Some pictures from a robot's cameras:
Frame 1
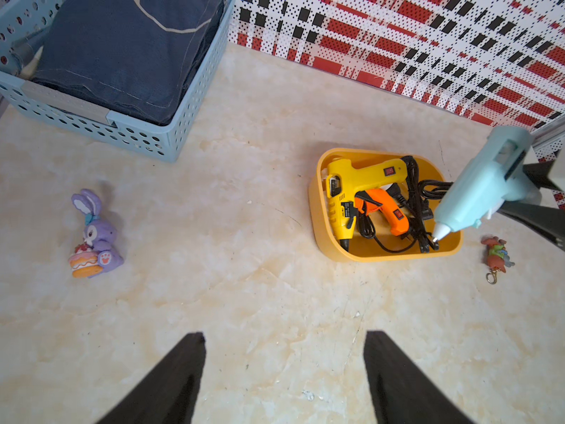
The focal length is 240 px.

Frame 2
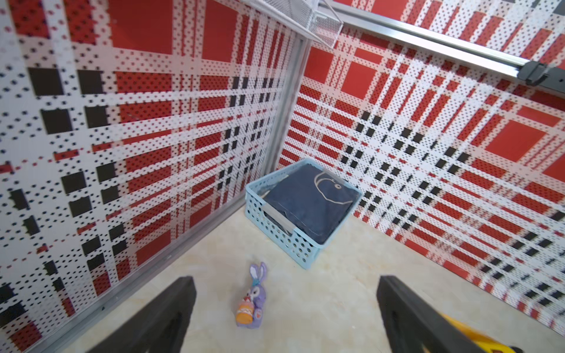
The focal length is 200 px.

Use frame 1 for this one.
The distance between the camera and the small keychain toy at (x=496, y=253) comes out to 45.2 cm.
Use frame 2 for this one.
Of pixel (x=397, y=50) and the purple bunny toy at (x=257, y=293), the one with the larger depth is pixel (x=397, y=50).
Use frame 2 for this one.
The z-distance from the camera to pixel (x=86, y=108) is 20.0 cm.
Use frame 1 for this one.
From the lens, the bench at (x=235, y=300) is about 30.5 cm away.
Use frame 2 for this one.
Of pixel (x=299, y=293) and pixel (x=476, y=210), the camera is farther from pixel (x=476, y=210).
